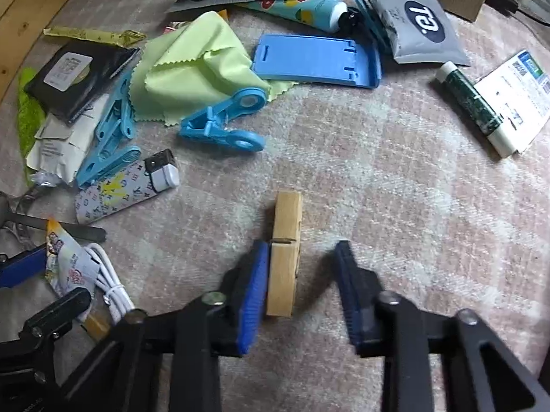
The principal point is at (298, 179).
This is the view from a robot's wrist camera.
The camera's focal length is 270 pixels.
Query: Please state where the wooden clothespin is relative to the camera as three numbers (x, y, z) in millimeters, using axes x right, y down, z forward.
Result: -5, 12, 117
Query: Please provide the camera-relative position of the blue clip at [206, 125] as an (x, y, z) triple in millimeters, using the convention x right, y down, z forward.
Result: -47, -26, 128
